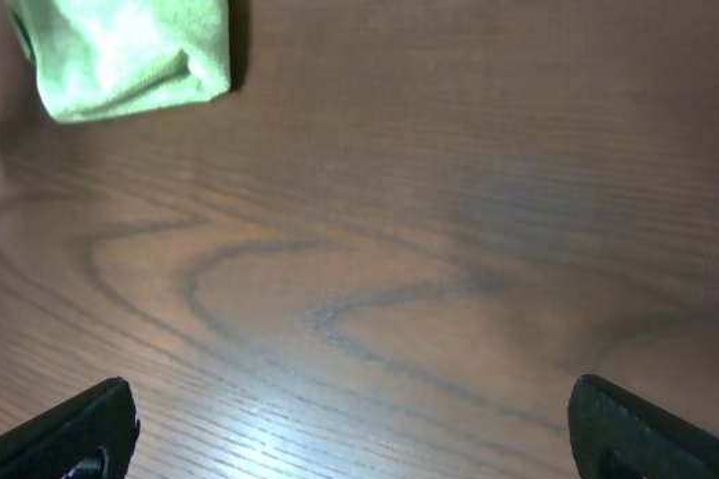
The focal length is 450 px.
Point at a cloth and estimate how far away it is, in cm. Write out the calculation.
Location: (130, 55)
Edges: (31, 61), (228, 61)
Size in pixels = 228 - 31 = 197 px
Actual size ≈ 14.0 cm
Distance from the camera = focal length × actual size / size in pixels = 450 × 14.0 / 197 = 32.0 cm
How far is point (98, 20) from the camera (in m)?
0.306
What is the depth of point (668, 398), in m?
0.201
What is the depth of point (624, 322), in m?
0.213
